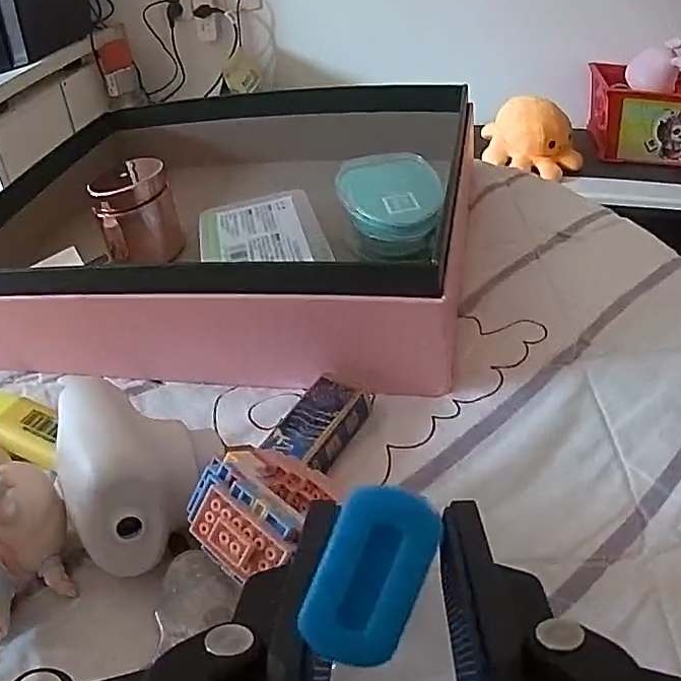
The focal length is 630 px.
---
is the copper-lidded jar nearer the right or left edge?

Left.

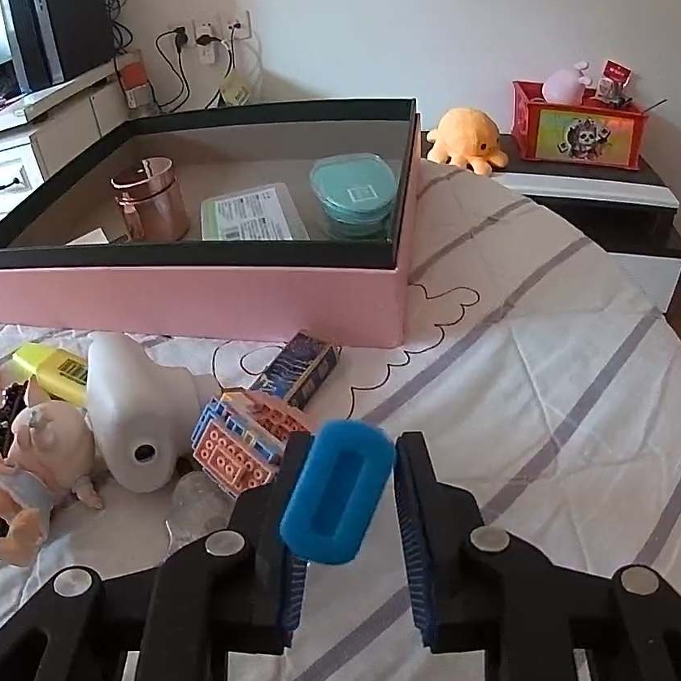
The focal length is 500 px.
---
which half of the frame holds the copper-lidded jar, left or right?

Left.

